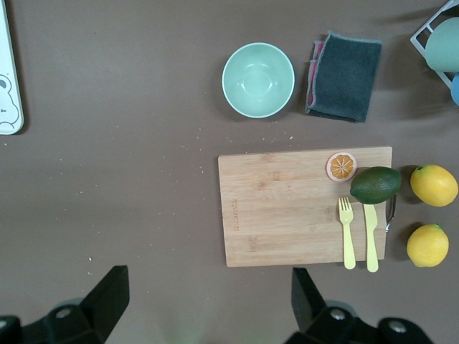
Q1. If a label said the orange slice at [341, 164] is shorter than the green bowl at [259, 77], would the label be inaccurate? Format: JSON
A1. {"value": "no"}

Q2. If a label said the orange slice at [341, 164] is shorter than the green bowl at [259, 77], would the label be inaccurate? Format: JSON
A2. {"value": "no"}

